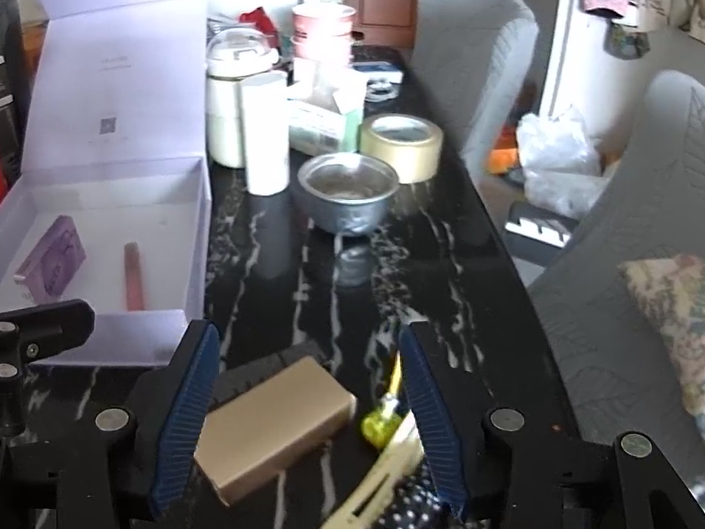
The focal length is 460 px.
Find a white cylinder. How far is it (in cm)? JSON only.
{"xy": [264, 91], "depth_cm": 45.0}
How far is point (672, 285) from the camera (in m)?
0.29
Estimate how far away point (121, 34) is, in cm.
49.9
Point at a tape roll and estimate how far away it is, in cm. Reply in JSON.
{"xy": [407, 142], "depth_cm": 51.8}
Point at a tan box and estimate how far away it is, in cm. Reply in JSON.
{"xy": [251, 437], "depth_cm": 23.6}
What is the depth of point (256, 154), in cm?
49.1
